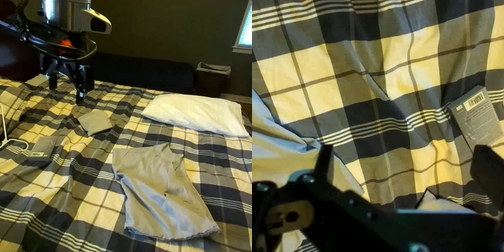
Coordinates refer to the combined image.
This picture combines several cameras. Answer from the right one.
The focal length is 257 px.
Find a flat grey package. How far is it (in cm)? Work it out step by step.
Position in the image: (477, 119)
Edges: (460, 129), (494, 109)
Size in the image = sqrt((494 - 460)^2 + (129 - 109)^2) = 39 px
True size ≈ 10.7 cm
Distance = focal length * true size / size in the image = 257 * 10.7 / 39 = 70.5 cm
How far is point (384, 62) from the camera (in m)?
0.614
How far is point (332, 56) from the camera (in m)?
0.589
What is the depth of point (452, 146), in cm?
71.3
